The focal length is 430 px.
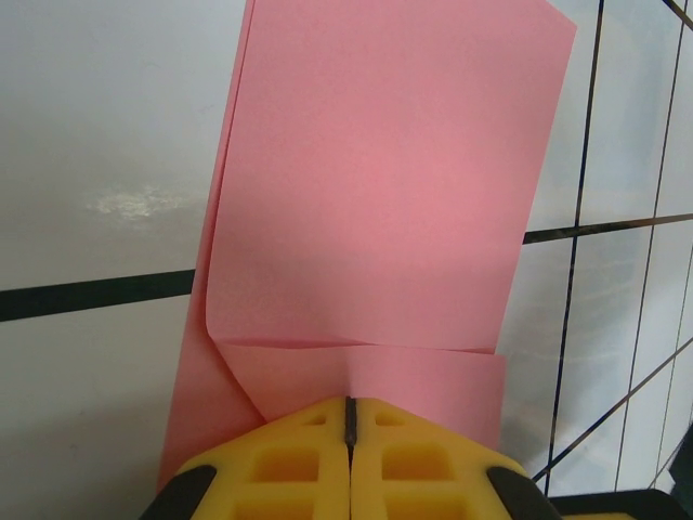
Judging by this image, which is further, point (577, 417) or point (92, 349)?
point (577, 417)

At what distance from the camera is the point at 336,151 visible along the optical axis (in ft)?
0.28

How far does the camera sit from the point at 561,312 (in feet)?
0.54

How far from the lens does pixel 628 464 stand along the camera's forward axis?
26.7 cm

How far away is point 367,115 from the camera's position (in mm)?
88

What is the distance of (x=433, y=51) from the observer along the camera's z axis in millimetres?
98

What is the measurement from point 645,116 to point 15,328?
0.24m

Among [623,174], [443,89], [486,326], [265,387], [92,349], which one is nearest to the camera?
[92,349]

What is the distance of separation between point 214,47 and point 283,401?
65mm

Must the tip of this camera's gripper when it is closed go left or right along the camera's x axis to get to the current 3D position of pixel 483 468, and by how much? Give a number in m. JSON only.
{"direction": "right", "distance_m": 0.019}

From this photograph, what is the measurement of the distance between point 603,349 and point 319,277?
0.589 ft

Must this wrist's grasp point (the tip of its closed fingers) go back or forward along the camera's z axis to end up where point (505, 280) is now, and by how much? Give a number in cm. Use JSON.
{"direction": "forward", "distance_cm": 4.0}

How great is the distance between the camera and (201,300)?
0.07 m

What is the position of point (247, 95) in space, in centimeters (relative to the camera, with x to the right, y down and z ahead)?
(-1.6, -2.8, 7.1)

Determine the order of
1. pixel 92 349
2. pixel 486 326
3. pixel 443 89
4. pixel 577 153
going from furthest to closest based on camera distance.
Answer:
pixel 577 153 > pixel 486 326 > pixel 443 89 > pixel 92 349

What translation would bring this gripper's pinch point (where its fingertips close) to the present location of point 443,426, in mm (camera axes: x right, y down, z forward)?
(27, 12, 27)

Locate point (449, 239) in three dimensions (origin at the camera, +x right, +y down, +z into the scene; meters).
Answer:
(0.028, -0.006, 0.112)

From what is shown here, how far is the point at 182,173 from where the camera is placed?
66mm

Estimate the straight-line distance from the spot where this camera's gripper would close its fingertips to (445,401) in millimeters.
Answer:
38

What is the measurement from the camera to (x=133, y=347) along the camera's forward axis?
0.07 meters

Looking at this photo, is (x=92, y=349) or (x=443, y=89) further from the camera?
(x=443, y=89)

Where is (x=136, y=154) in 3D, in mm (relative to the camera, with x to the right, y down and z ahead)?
(-30, -16, 61)

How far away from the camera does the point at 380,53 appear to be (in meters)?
0.09

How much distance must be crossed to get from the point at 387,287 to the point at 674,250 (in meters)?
0.26

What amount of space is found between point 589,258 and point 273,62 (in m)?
0.16

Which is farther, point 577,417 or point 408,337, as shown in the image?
point 577,417

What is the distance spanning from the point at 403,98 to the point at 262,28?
0.116 feet
